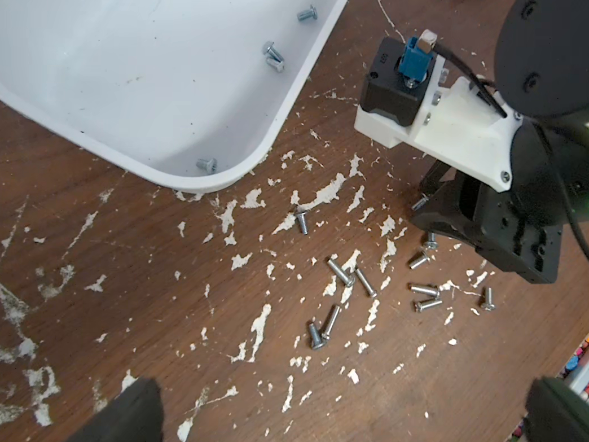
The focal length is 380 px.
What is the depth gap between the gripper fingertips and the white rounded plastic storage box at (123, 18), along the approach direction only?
Approximately 0.226 m

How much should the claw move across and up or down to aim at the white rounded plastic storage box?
Left 0.153 m / up 0.063 m

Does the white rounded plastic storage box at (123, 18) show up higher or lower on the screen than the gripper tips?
Higher

